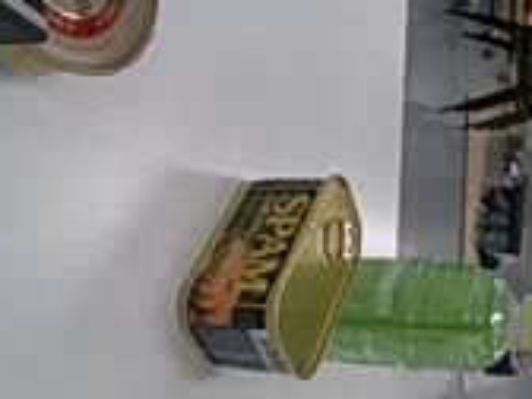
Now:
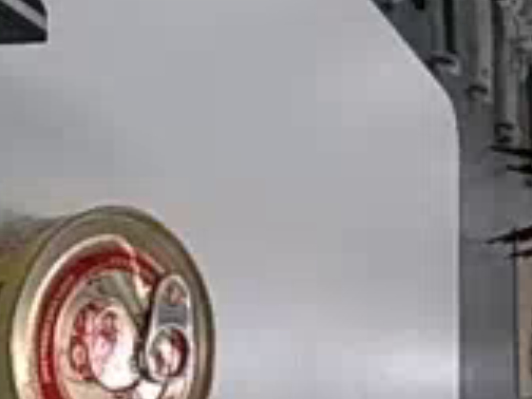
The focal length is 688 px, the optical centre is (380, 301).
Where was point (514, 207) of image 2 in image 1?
[469, 76]
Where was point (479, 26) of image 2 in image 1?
out of view
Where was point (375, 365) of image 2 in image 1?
[317, 115]
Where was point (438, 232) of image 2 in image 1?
[385, 10]
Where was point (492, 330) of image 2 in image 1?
[438, 203]
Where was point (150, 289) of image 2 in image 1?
out of view
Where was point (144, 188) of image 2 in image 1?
out of view
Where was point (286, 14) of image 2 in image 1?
out of view
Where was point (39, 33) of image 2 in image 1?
out of view
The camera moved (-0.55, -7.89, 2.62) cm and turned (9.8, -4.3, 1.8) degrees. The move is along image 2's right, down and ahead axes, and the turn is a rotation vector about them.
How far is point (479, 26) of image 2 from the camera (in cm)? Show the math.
Same point in image 1: out of view, so can't triangulate
Estimated depth ≈ 347.2 cm
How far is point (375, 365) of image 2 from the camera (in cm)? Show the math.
Same point in image 1: (317, 115)
Lens distortion: small
Corrected for the turn = (317, 115) rotated by (-9.8, 4.3, -1.8) degrees = (366, 239)
Disparity in y = 239 - 365 = -126 px
Pixels from centre = 239 - 301 = -62 px
Depth = (focal length × move down - pixels from centre × move ahead) / disparity = (688 × (-7.89) - (-62) × 2.62) / (-126) = (-5428.32 - (-162.44)) / (-126) = -5265.88 / (-126) = 41.8 cm
